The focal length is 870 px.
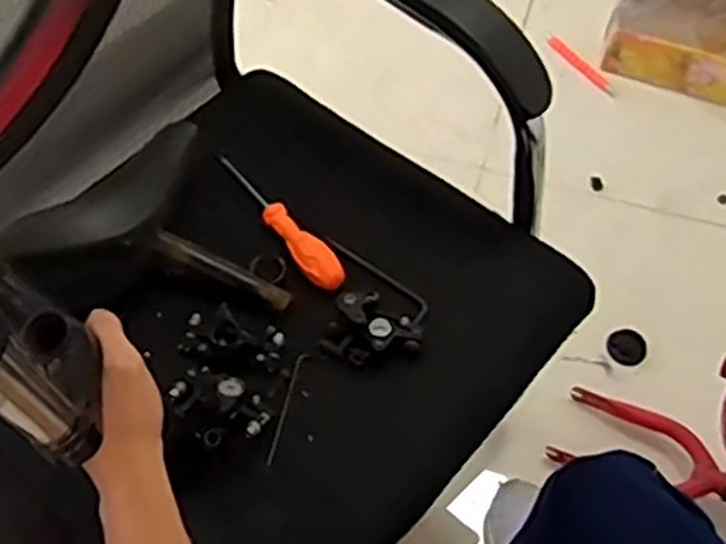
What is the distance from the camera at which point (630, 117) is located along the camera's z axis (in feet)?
4.831

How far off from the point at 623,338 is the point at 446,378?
62.2 cm

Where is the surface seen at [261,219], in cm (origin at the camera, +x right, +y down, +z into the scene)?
(-9.6, -5.0, 81.6)

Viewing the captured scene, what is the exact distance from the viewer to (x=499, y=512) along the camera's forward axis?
107.4cm

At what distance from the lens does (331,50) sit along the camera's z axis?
159.2 centimetres

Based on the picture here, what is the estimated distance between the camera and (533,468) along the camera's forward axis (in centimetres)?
116.4

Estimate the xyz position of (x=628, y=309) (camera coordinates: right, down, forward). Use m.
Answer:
(0.393, 0.056, 1.299)

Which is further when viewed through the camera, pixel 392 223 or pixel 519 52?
pixel 392 223

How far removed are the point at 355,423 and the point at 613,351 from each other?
0.658m

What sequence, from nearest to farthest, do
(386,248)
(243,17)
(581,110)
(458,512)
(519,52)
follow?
(519,52)
(386,248)
(458,512)
(581,110)
(243,17)

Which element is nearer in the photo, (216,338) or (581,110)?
(216,338)

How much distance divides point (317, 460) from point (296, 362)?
0.085 metres

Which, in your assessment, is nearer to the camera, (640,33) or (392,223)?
(392,223)

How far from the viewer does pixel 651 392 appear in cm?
123.6

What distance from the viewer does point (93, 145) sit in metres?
0.911

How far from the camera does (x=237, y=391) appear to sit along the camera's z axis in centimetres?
69.6

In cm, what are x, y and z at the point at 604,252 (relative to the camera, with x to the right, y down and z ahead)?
(37.2, -2.9, 135.0)

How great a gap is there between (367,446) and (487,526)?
0.433 metres

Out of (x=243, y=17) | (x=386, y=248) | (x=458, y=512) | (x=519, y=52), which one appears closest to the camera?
(x=519, y=52)

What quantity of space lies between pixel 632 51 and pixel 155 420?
1235 mm

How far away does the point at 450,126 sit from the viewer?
1.461 meters

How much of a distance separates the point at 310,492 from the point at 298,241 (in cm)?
22.3

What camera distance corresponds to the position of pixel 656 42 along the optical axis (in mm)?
1473
